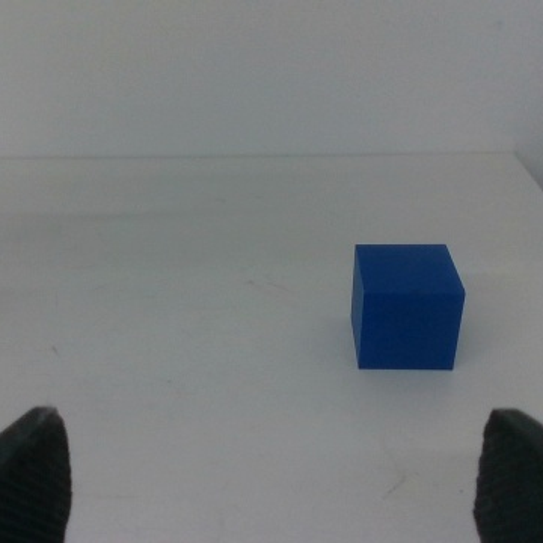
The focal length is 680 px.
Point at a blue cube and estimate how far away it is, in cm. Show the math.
Position in the image: (409, 291)
Edge pixels: (408, 245), (408, 368)
Apparent size = 368 - 245 = 123 px
Physical size ≈ 6.9 cm
Depth = focal length × physical size / apparent size = 680 × 6.9 / 123 = 38.1 cm
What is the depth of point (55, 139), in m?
0.637
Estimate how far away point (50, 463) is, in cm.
10.5
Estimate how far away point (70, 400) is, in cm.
36.2
